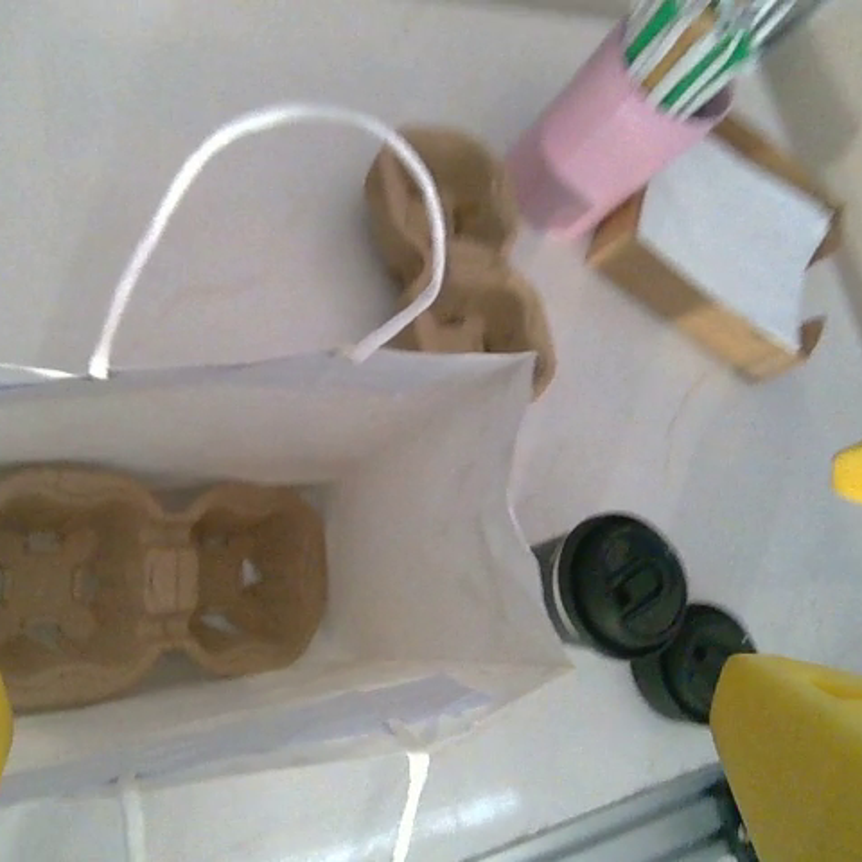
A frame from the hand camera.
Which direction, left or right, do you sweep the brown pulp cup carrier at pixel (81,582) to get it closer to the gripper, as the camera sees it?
right

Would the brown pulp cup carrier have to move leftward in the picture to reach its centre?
no

